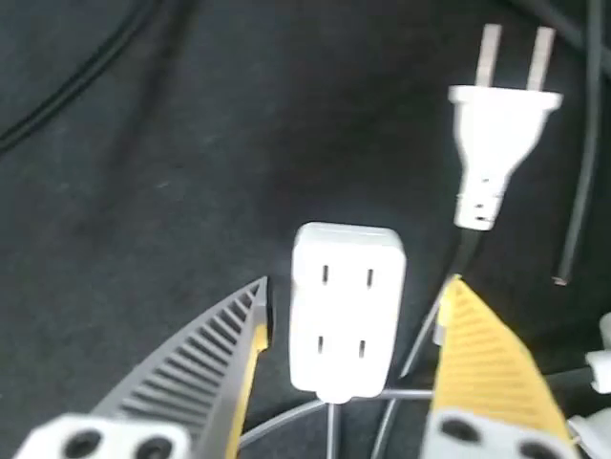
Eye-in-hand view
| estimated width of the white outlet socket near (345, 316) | 0.030m |
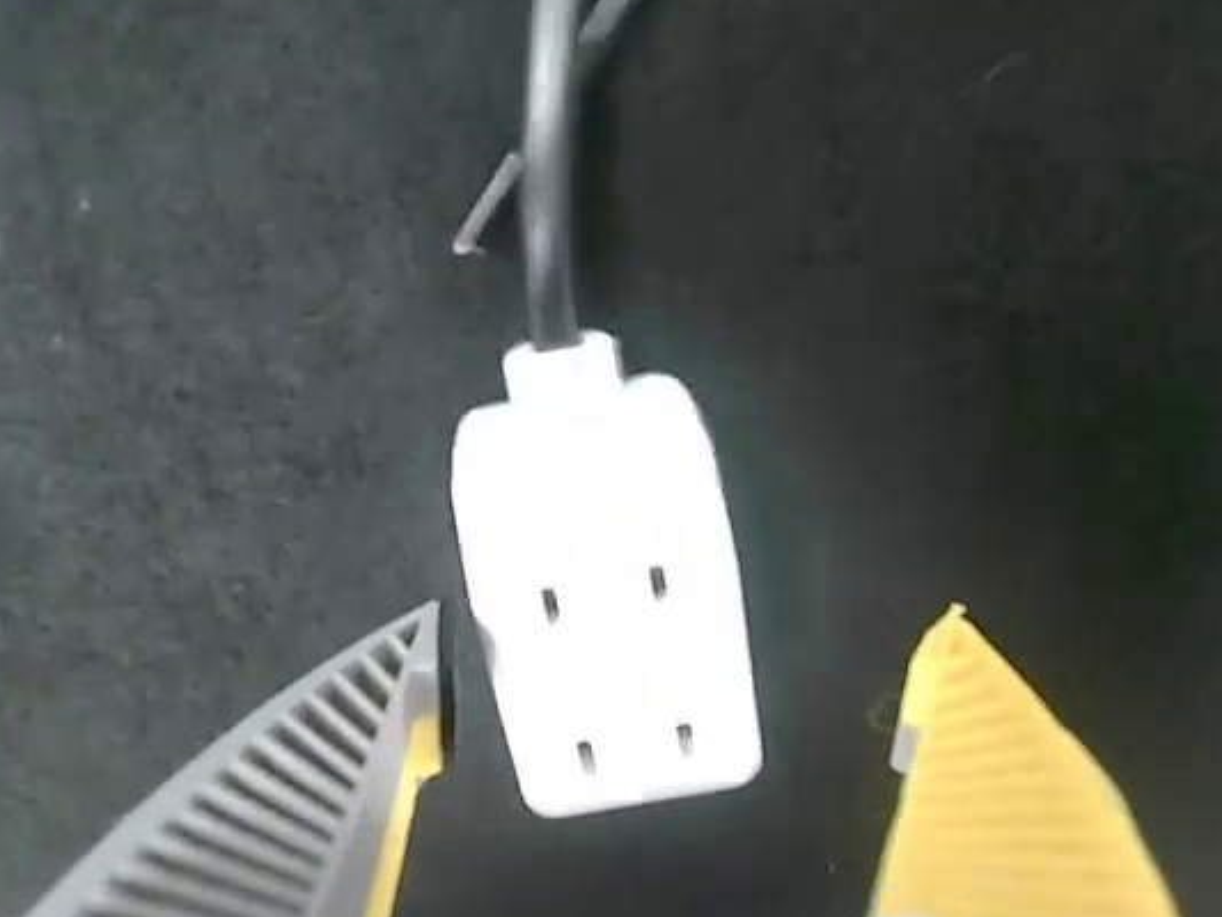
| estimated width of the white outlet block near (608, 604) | 0.028m |
